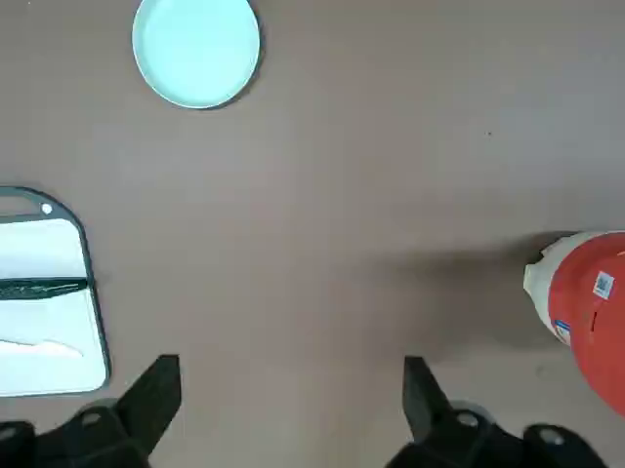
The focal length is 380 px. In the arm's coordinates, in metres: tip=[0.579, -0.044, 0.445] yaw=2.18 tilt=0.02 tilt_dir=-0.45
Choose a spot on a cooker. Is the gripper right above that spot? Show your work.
Cooker: at (586, 303)
Spot straight below the gripper: (319, 232)
Offset right in the image ~ 0.316 m
Offset up in the image ~ -0.067 m
Image right, in the arm's axes = (cos(yaw), sin(yaw)) = (cos(2.18), sin(2.18)) = (-0.572, 0.820)
Image up, in the arm's axes = (-sin(yaw), cos(yaw)) = (-0.820, -0.572)
Move = offset right * image right + offset up * image up = 0.316 * (-0.572, 0.820) + (-0.067) * (-0.820, -0.572) = (-0.126, 0.297) m
Goal = tip + move = (0.579, -0.044) + (-0.126, 0.297) = (0.453, 0.253) m
Distance to move = sqrt((-0.126)**2 + 0.297**2) = 0.323 m
Lined up (within 0.02 m)? 0.323 >= 0.02, so no
